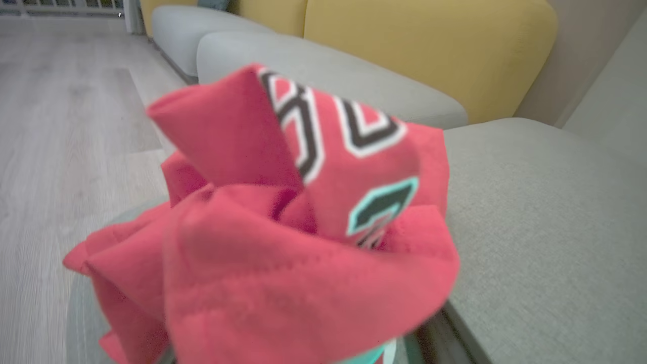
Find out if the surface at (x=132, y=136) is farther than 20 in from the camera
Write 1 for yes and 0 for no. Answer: 1
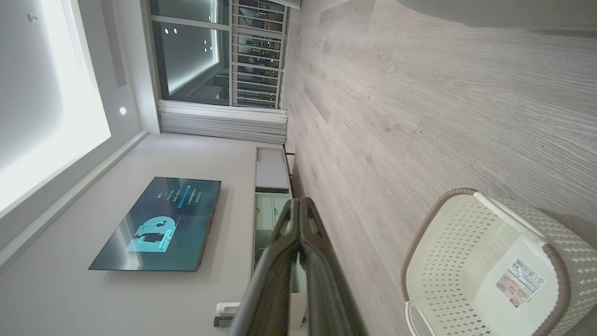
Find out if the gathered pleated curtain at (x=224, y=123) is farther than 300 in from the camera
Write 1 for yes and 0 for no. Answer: 0
